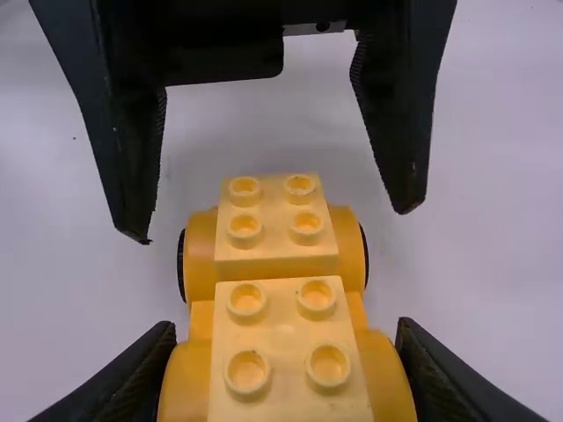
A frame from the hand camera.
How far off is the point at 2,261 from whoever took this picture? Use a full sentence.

The distance from the camera to the point at 2,261 comes out to 13.4 centimeters.

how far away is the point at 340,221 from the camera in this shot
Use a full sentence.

Relative to the camera, the point at 340,221 sits at a depth of 10.2 centimeters.

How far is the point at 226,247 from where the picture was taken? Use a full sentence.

The distance from the camera to the point at 226,247 is 9.1 centimeters.

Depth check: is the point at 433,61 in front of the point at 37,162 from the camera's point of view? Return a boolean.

true

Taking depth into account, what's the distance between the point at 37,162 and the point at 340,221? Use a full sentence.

The direct distance between the point at 37,162 and the point at 340,221 works out to 16.7 centimeters.

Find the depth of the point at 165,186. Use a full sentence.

Relative to the camera, the point at 165,186 sits at a depth of 16.5 centimeters.

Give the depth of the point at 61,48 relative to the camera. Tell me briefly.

The scene depth at the point at 61,48 is 8.0 centimeters.

